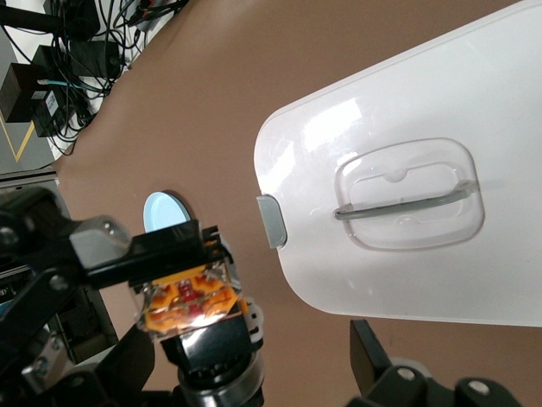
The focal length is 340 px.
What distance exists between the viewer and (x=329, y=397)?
613mm

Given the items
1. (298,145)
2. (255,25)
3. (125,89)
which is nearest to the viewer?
(298,145)

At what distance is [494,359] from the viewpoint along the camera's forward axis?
421mm

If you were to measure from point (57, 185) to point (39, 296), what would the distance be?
117.4cm

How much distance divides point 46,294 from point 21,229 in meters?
0.043

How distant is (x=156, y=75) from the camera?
0.709m

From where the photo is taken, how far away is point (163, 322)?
0.223 m

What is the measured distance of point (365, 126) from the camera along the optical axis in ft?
1.003

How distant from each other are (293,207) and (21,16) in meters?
0.843

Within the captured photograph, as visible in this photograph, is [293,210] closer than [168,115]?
Yes

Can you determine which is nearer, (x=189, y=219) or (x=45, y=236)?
(x=45, y=236)

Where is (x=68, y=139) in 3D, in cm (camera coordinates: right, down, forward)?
(-62.8, -19.9, 103.4)

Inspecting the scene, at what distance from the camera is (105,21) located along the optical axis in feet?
2.548

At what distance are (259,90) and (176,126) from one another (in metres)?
0.238

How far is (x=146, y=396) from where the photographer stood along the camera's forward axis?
0.774 feet

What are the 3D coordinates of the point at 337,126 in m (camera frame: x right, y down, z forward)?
(0.064, -0.074, 0.323)

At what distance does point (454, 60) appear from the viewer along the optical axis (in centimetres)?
25.0
